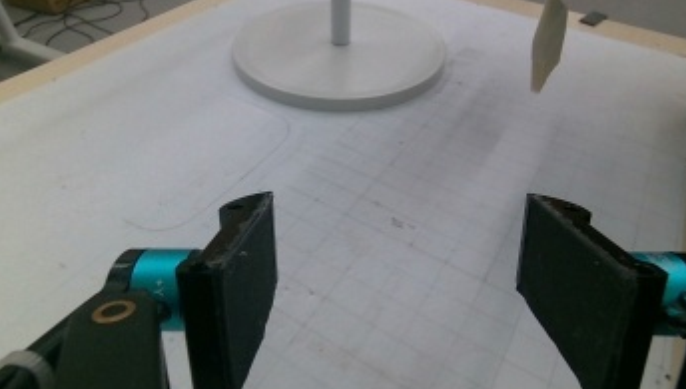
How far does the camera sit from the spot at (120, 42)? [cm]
Approx. 44.9 cm.
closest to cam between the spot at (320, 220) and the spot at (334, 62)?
The spot at (320, 220).
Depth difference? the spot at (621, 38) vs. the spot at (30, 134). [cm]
Approx. 14.3 cm.
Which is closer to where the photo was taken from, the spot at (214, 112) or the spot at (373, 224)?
The spot at (373, 224).
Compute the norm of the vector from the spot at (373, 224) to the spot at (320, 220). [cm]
Approx. 3.5 cm.
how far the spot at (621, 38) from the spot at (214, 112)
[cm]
Approx. 45.5 cm.
